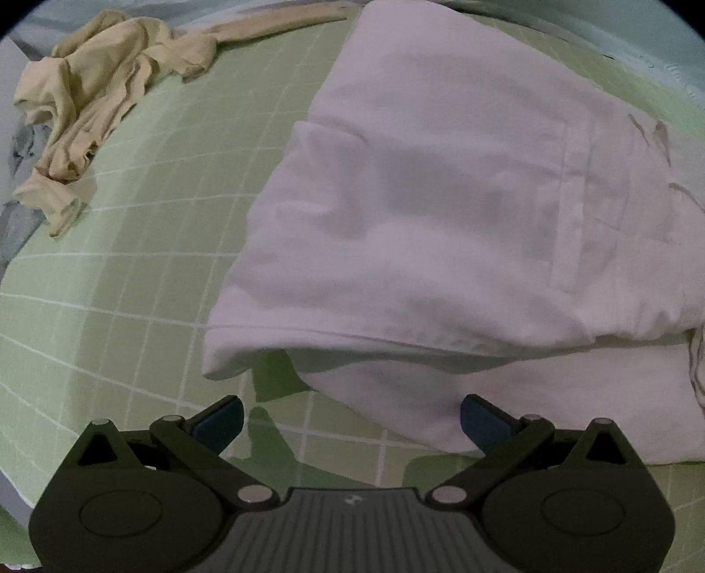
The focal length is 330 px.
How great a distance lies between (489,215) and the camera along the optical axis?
0.142 metres

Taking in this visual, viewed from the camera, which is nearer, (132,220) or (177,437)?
(177,437)

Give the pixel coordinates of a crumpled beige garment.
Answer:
(88, 102)

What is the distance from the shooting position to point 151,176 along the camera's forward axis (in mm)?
229

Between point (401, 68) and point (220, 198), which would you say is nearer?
point (401, 68)

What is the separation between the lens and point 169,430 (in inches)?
3.11

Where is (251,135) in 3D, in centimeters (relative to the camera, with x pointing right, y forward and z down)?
(-8.2, 23.0, -14.0)

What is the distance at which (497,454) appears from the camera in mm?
71

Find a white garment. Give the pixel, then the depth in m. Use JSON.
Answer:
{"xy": [440, 211], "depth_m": 0.143}

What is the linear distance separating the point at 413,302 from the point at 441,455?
0.079 m

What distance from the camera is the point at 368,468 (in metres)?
0.146

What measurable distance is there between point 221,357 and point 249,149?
17.4 cm

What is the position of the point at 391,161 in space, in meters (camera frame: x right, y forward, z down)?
(0.018, 0.144, -0.070)

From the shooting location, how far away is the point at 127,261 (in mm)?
199

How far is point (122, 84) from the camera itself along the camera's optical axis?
28.6cm

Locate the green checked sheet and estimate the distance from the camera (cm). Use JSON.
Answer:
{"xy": [146, 246], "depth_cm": 20.2}

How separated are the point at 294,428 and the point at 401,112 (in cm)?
17.2

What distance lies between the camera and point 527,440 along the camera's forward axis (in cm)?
7.6

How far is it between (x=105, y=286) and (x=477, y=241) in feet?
0.819

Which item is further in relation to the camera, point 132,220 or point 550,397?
point 132,220
